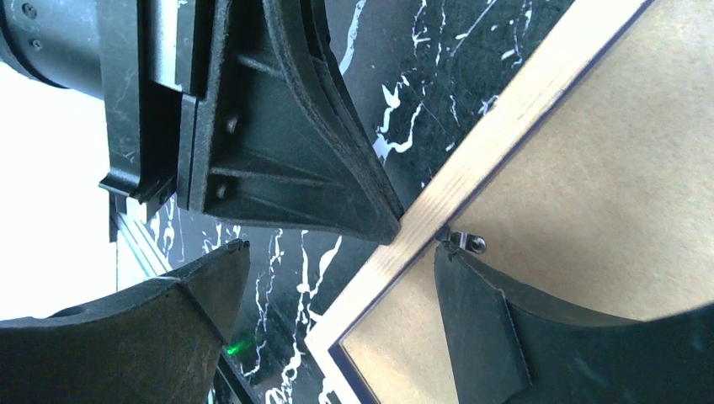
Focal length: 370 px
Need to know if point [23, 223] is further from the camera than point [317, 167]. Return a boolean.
true
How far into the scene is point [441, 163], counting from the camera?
161mm
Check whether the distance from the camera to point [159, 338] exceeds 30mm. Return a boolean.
true
